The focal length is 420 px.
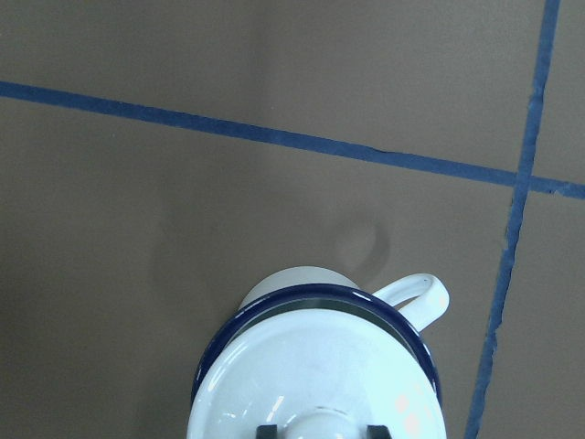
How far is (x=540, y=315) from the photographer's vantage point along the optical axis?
28.6 cm

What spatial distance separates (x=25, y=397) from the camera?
0.914 feet

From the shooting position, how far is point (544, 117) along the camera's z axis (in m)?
0.278

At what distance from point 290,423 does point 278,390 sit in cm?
1.2

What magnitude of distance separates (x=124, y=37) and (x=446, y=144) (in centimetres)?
21.7

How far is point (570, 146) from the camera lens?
280mm

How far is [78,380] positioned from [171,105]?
19.0 cm

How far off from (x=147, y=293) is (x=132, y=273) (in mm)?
16

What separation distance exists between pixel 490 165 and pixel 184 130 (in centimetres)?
20.1

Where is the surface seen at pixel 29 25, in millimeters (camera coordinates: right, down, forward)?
(-166, -124, 266)

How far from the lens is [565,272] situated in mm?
285

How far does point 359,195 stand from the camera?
0.278 meters

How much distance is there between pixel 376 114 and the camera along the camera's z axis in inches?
10.83

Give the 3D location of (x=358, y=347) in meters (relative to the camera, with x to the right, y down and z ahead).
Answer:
(0.025, 0.047, 0.160)

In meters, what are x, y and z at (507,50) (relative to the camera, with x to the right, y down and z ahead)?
(0.140, -0.111, 0.275)

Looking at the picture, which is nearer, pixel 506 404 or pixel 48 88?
pixel 48 88

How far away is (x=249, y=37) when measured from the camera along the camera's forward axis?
0.887ft

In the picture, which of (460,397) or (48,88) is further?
(460,397)

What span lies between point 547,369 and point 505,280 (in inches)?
2.72

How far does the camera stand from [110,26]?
267 millimetres
